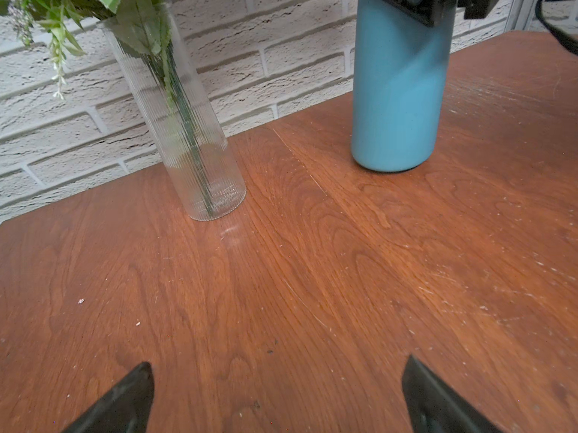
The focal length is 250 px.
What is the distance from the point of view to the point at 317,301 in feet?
0.72

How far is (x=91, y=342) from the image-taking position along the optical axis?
22.9 cm

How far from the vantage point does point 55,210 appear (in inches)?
16.69

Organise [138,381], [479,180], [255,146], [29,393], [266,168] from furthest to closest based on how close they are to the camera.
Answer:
[255,146], [266,168], [479,180], [29,393], [138,381]

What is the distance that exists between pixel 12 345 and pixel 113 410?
305mm

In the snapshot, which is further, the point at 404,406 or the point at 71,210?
the point at 71,210

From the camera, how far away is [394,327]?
192 millimetres

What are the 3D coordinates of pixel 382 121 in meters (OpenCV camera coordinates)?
(0.102, -0.097, 0.286)

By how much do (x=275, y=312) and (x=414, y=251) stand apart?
0.14 m

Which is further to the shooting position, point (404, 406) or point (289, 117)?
point (289, 117)

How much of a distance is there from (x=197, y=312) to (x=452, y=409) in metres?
0.21

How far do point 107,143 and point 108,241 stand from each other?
0.21m

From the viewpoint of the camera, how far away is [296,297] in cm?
22.5

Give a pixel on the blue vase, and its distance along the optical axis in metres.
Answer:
(397, 99), 0.267 metres

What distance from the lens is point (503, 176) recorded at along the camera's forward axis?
0.28 metres

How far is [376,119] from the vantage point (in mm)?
288

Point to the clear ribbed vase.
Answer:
(190, 129)

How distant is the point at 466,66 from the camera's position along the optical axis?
50.9cm

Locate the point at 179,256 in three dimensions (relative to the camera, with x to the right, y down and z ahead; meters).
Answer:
(-0.128, 0.044, 0.290)
